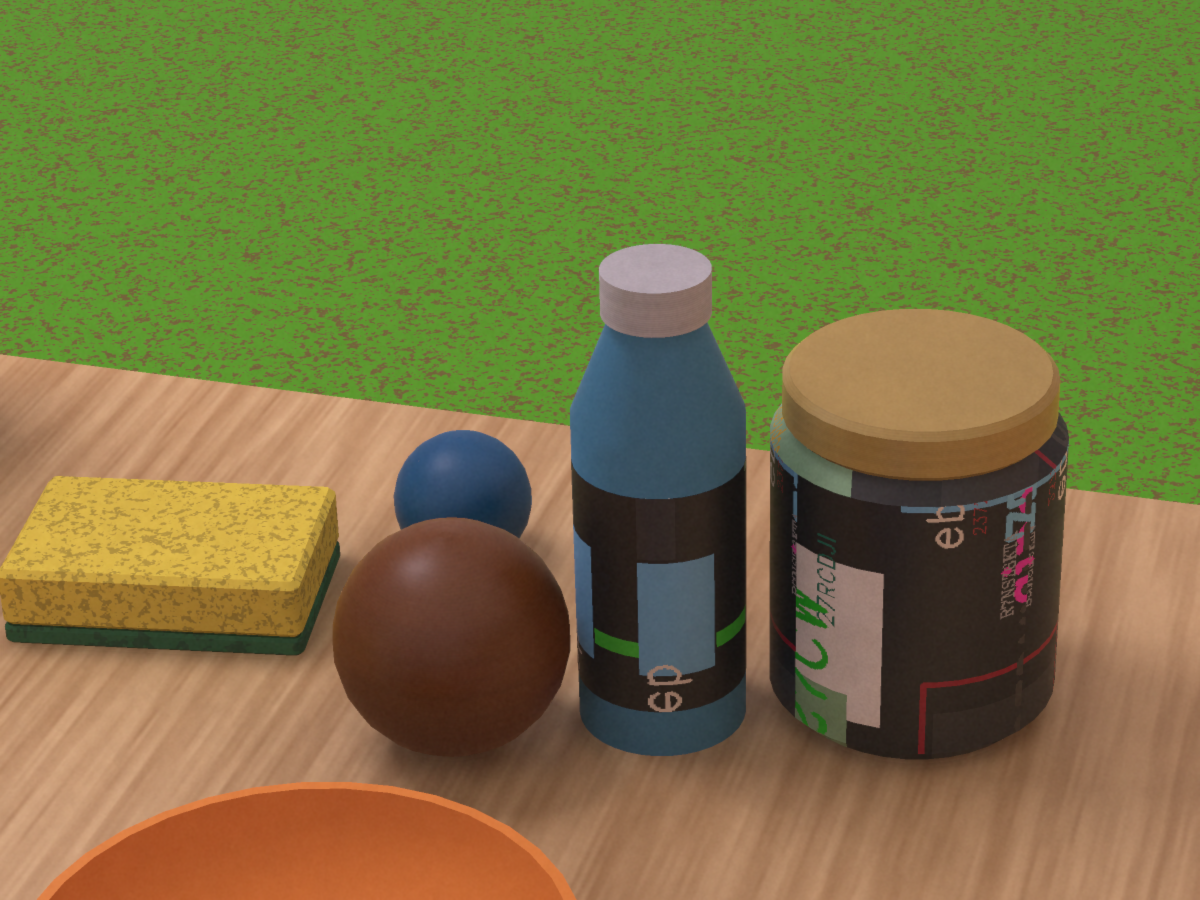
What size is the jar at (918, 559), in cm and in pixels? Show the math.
Real size ~ 12.6 cm
Opposite edges: (917, 758), (920, 309)
Apparent size = sqrt((920 - 917)**2 + (758 - 309)**2) = 449 px
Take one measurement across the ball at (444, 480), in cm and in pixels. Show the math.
Real size ~ 4.1 cm
Opposite edges: (397, 477), (530, 487)
Apparent size = sqrt((530 - 397)**2 + (487 - 477)**2) = 133 px
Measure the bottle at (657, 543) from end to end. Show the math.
Real size ~ 14.6 cm
Opposite edges: (657, 244), (657, 755)
Apparent size = 755 - 244 = 511 px
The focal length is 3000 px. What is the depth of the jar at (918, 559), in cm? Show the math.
Distance = focal length * real size / apparent size = 3000 * 12.6 / 449 = 84.2 cm
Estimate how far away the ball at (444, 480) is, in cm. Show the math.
Distance = focal length * real size / apparent size = 3000 * 4.1 / 133 = 92.5 cm
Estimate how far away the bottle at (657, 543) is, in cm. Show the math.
Distance = focal length * real size / apparent size = 3000 * 14.6 / 511 = 85.7 cm
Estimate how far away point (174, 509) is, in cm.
92.2
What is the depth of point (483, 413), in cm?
248.4
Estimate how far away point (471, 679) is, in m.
0.809
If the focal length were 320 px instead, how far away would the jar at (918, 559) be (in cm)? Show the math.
Distance = focal length * real size / apparent size = 320 * 12.6 / 449 = 9.0 cm
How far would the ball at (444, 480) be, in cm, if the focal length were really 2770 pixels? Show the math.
Distance = focal length * real size / apparent size = 2770 * 4.1 / 133 = 85.4 cm
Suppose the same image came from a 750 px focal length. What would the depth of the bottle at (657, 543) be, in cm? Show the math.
Distance = focal length * real size / apparent size = 750 * 14.6 / 511 = 21.4 cm
